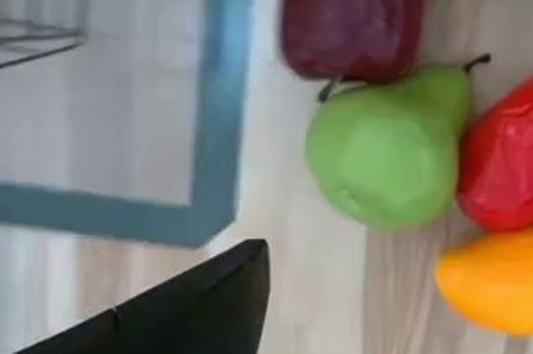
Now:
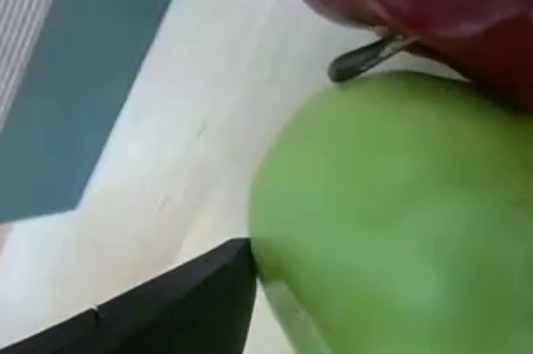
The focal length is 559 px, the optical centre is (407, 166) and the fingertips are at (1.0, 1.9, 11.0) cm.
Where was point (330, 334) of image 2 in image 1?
[353, 190]
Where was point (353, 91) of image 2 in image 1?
[327, 104]
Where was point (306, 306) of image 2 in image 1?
[342, 186]
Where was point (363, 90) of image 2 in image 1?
[331, 102]
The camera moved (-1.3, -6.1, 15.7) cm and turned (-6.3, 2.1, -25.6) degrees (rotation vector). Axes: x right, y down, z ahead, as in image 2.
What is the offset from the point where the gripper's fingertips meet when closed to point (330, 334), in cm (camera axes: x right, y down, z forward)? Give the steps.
Match in image 1: (353, 190)
Lens distortion: small
Without the rotation = (353, 190) rotated by (6.3, -2.1, 25.6) degrees = (341, 100)
Disparity in y = 100 - 334 = -234 px
Pixels from centre = 100 - 166 = -66 px
Depth = (focal length * move down - pixels from centre * move ahead) / disparity = (559 * (-6.1) - (-66) * 15.7) / (-234) = (-3409.9 - (-1036.2)) / (-234) = -2373.7 / (-234) = 10.1 cm
Right of the camera = (x - centre x) * depth / focal length = (330 - 407) * 10.1 / 559 = -1.4 cm
Down from the camera = (y - centre y) * depth / focal length = (334 - 166) * 10.1 / 559 = 3.0 cm
From the fingertips = (right, down, depth) - fingertips = (-1.4, 3.0, 10.1) - (1.0, 1.9, 11.0) = (-2.4, 1.1, -0.9) cm
Between the fingers? maybe
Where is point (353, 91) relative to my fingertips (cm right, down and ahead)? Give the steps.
Match in image 1: (327, 104)
Lens distortion: small
Without the rotation = (327, 104) rotated by (6.3, -2.1, 25.6) degrees = (354, 8)
Disparity in y = 8 - 91 = -83 px
Pixels from centre = 8 - 166 = -158 px
Depth = (focal length * move down - pixels from centre * move ahead) / disparity = (559 * (-6.1) - (-158) * 15.7) / (-83) = (-3409.9 - (-2480.6)) / (-83) = -929.3 / (-83) = 11.2 cm
Right of the camera = (x - centre x) * depth / focal length = (353 - 407) * 11.2 / 559 = -1.1 cm
Down from the camera = (y - centre y) * depth / focal length = (91 - 166) * 11.2 / 559 = -1.5 cm
From the fingertips = (right, down, depth) - fingertips = (-1.1, -1.5, 11.2) - (1.0, 1.9, 11.0) = (-2.1, -3.4, 0.2) cm
Between the fingers? no
